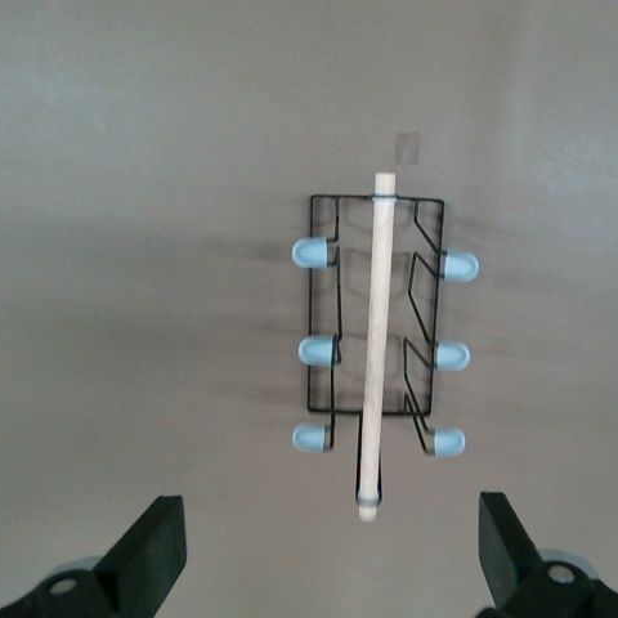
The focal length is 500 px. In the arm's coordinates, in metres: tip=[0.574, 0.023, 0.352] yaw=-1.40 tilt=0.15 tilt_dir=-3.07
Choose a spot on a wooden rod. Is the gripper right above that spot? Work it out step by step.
Wooden rod: at (375, 340)
Going straight down, the gripper lands at: (360, 293)
Error right in the image ≈ 0.015 m
Error up in the image ≈ -0.002 m
Image right, in the arm's axes = (cos(yaw), sin(yaw)) = (cos(-1.40), sin(-1.40)) = (0.170, -0.985)
Image up, in the arm's axes = (-sin(yaw), cos(yaw)) = (0.985, 0.170)
Move = error right × image right + error up × image up = 0.015 × (0.170, -0.985) + (-0.002) × (0.985, 0.170) = (0.001, -0.015) m
Goal = tip + move = (0.574, 0.023) + (0.001, -0.015) = (0.575, 0.008) m
Distance to move = √(0.001² + (-0.015)²) = 0.015 m
Lined up (within 0.02 m)? 0.015 < 0.02, so yes
